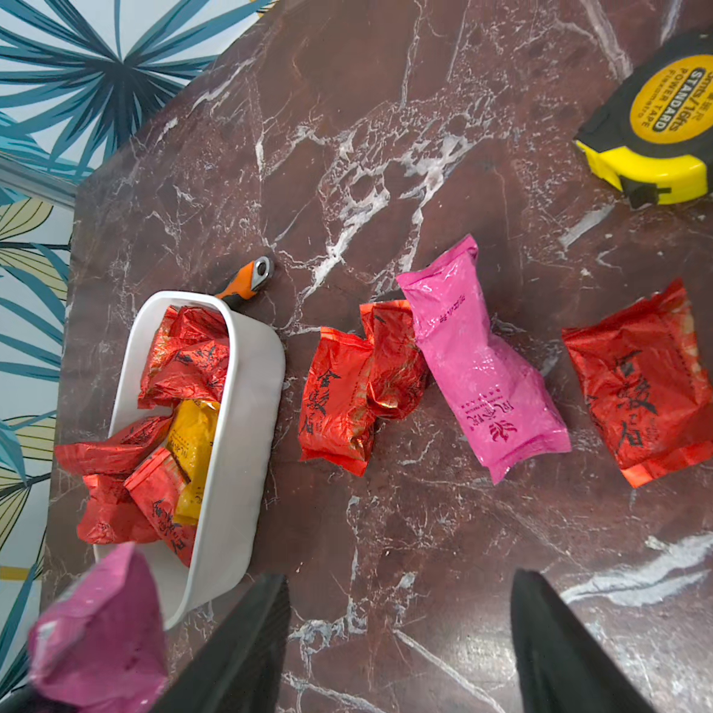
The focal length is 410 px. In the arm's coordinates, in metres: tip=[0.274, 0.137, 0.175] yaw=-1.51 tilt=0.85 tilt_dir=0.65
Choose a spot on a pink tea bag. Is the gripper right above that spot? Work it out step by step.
Pink tea bag: at (493, 388)
Where the gripper would land: (554, 512)
Offset right in the picture ~ -0.017 m
Offset up in the picture ~ 0.062 m
Picture right, in the arm's axes = (cos(yaw), sin(yaw)) = (cos(-1.51), sin(-1.51)) = (0.061, -0.998)
Picture up, in the arm's axes = (-sin(yaw), cos(yaw)) = (0.998, 0.061)
Move = offset right * picture right + offset up * picture up = -0.017 * (0.061, -0.998) + 0.062 * (0.998, 0.061) = (0.061, 0.021) m
New position = tip + move = (0.274, 0.137) + (0.061, 0.021) = (0.335, 0.158) m
Distance to move = sqrt(0.061**2 + 0.021**2) = 0.065 m
Lined up (within 0.02 m)? 0.065 >= 0.02, so no
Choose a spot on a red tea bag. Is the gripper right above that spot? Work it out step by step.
Red tea bag: at (400, 370)
Where the gripper would land: (554, 512)
Offset right in the picture ~ -0.079 m
Offset up in the picture ~ 0.078 m
Picture right, in the arm's axes = (cos(yaw), sin(yaw)) = (cos(-1.51), sin(-1.51)) = (0.061, -0.998)
Picture up, in the arm's axes = (-sin(yaw), cos(yaw)) = (0.998, 0.061)
Move = offset right * picture right + offset up * picture up = -0.079 * (0.061, -0.998) + 0.078 * (0.998, 0.061) = (0.073, 0.084) m
New position = tip + move = (0.274, 0.137) + (0.073, 0.084) = (0.347, 0.221) m
Distance to move = sqrt(0.073**2 + 0.084**2) = 0.111 m
Lined up (within 0.02 m)? 0.111 >= 0.02, so no
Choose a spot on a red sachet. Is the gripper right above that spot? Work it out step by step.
Red sachet: at (659, 411)
Where the gripper would land: (554, 512)
Offset right in the picture ~ 0.056 m
Offset up in the picture ~ 0.049 m
Picture right, in the arm's axes = (cos(yaw), sin(yaw)) = (cos(-1.51), sin(-1.51)) = (0.061, -0.998)
Picture up, in the arm's axes = (-sin(yaw), cos(yaw)) = (0.998, 0.061)
Move = offset right * picture right + offset up * picture up = 0.056 * (0.061, -0.998) + 0.049 * (0.998, 0.061) = (0.052, -0.053) m
New position = tip + move = (0.274, 0.137) + (0.052, -0.053) = (0.326, 0.084) m
Distance to move = sqrt(0.052**2 + (-0.053)**2) = 0.074 m
Lined up (within 0.02 m)? 0.074 >= 0.02, so no
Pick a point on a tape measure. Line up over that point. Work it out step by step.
Tape measure: at (679, 130)
Where the gripper would land: (554, 512)
Offset right in the picture ~ 0.077 m
Offset up in the picture ~ 0.169 m
Picture right, in the arm's axes = (cos(yaw), sin(yaw)) = (cos(-1.51), sin(-1.51)) = (0.061, -0.998)
Picture up, in the arm's axes = (-sin(yaw), cos(yaw)) = (0.998, 0.061)
Move = offset right * picture right + offset up * picture up = 0.077 * (0.061, -0.998) + 0.169 * (0.998, 0.061) = (0.173, -0.067) m
New position = tip + move = (0.274, 0.137) + (0.173, -0.067) = (0.447, 0.070) m
Distance to move = sqrt(0.173**2 + (-0.067)**2) = 0.186 m
Lined up to begin with (within 0.02 m)? 0.186 >= 0.02, so no
